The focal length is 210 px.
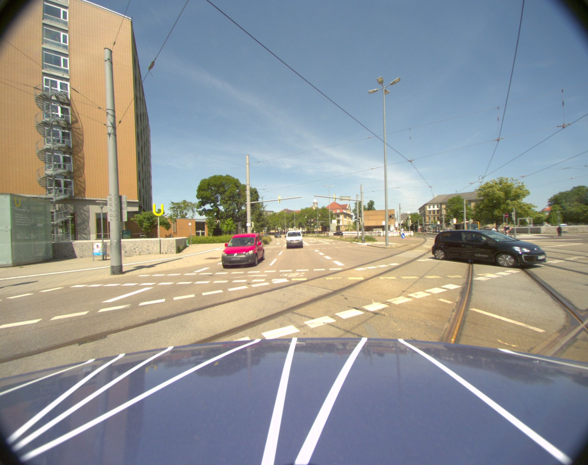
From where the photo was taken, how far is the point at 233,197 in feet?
216

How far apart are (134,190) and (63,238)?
11169 millimetres

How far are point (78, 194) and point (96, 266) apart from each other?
95.8ft

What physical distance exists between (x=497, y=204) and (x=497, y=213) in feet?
11.8

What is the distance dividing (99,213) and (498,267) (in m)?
46.2

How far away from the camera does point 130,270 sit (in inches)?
442

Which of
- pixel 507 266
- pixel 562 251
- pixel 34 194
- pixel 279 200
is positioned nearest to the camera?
pixel 507 266

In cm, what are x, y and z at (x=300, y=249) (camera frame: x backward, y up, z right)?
(-2074, -148, 54)

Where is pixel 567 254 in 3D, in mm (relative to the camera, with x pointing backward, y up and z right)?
(-10993, -1034, 14502)

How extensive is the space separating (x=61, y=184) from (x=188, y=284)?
39024 millimetres

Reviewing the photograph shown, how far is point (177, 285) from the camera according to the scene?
763cm

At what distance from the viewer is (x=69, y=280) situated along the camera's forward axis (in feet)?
29.4

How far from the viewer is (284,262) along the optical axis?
1292cm

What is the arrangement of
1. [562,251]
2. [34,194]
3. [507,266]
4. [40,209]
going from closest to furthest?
[507,266] < [562,251] < [40,209] < [34,194]

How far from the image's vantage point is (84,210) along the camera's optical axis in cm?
3180

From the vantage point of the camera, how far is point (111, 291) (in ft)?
23.5

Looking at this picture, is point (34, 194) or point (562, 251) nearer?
point (562, 251)

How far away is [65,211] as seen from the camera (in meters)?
30.7

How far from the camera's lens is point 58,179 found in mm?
30199

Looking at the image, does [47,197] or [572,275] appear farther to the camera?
[47,197]

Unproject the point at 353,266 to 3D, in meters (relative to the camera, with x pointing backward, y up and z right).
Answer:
(-9.26, -1.44, 2.62)

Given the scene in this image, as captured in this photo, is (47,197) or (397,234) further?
(397,234)

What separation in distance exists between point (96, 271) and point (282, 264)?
991cm
